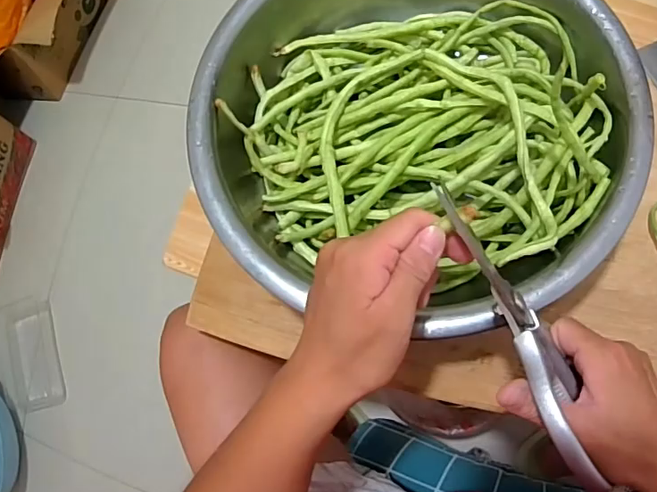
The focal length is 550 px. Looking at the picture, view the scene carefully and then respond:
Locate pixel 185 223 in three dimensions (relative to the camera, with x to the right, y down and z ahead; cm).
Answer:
(-13.9, -1.8, 52.1)

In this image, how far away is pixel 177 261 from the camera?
20.06 inches

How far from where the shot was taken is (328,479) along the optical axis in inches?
19.15

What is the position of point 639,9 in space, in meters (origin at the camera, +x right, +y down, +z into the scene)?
(0.342, -0.264, 0.499)

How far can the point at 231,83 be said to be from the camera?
0.426 meters

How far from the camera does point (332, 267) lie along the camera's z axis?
27.8cm

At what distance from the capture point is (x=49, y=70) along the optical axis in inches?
47.58

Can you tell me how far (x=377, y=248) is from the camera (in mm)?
275

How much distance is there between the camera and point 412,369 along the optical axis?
43.2 cm

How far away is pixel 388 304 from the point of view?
0.879 ft

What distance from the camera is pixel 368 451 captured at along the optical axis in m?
0.692
